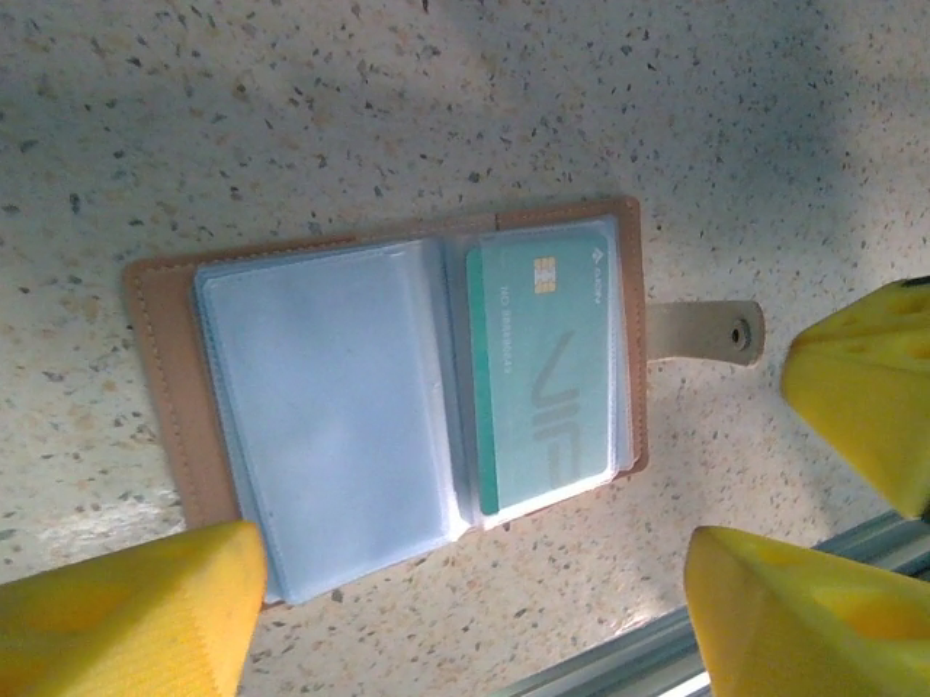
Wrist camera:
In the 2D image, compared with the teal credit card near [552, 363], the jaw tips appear lower.
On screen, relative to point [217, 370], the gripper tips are lower.
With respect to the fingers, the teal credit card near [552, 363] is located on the right.
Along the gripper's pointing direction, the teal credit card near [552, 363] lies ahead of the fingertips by 9.6 cm.
